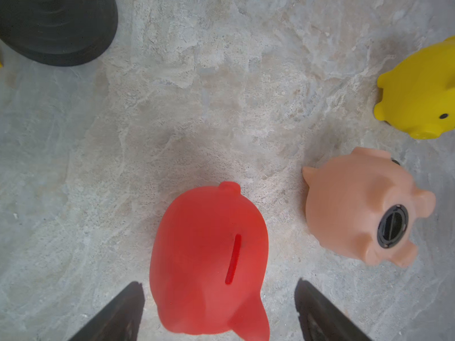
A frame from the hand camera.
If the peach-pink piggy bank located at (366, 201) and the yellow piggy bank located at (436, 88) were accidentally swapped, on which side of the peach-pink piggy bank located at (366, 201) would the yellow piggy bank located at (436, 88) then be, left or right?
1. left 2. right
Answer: 1. left
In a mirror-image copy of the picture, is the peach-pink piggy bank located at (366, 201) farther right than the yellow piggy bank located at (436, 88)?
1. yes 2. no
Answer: 1. yes
